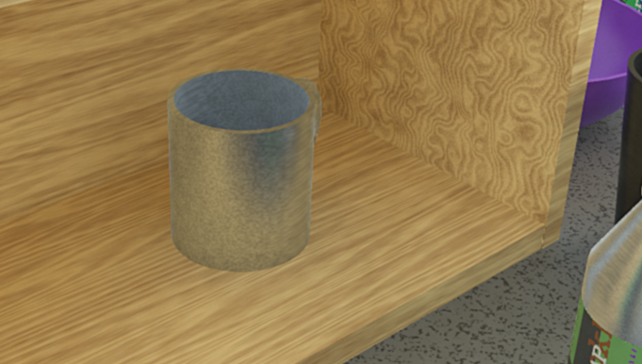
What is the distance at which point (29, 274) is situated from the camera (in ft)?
1.79

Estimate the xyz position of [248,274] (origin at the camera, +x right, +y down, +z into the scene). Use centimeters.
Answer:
(-3.6, 4.6, 55.4)

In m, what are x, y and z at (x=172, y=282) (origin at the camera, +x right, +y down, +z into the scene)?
(-0.072, 0.049, 0.546)

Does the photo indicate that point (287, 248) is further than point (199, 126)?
Yes

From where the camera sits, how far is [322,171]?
0.65 metres

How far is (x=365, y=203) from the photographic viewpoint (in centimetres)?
61.8

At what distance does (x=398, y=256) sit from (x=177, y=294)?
0.379 ft

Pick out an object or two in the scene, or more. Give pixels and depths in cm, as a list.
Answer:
- mug (241,173): 52.7 cm

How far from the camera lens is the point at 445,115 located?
0.64 meters

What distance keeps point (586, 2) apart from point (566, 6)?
0.037 feet

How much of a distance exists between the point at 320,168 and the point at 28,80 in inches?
6.89

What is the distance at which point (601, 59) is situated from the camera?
0.78 meters

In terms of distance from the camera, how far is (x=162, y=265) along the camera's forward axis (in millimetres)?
558

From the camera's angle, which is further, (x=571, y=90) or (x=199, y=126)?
(x=571, y=90)

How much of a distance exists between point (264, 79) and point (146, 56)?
0.242ft

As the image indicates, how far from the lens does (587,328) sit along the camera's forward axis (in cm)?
41.6

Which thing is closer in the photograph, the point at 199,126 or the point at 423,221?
the point at 199,126

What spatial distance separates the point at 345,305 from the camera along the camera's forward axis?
0.54m
